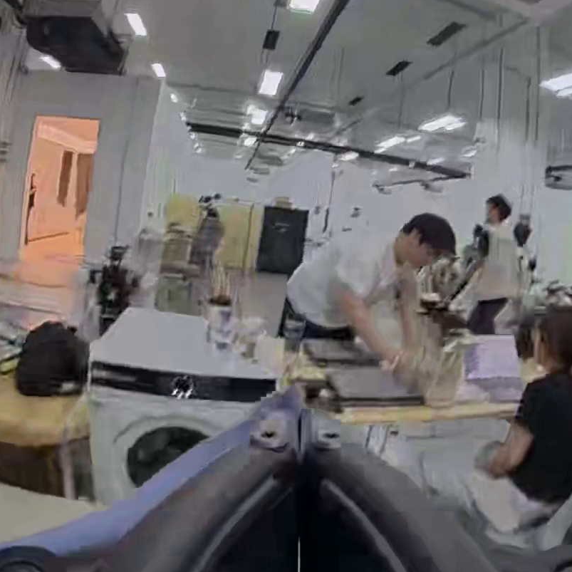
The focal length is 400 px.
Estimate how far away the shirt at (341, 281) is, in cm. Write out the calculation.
True size ~ 55.4 cm
Endpoints: (297, 312), (393, 246)
Size in pixels = sqrt((393 - 297)**2 + (312 - 246)**2) = 116 px
Distance = focal length * true size / size in pixels = 400 * 55.4 / 116 = 191.0 cm
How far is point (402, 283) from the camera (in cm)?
194.3
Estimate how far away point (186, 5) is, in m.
6.606
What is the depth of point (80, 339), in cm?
111.1
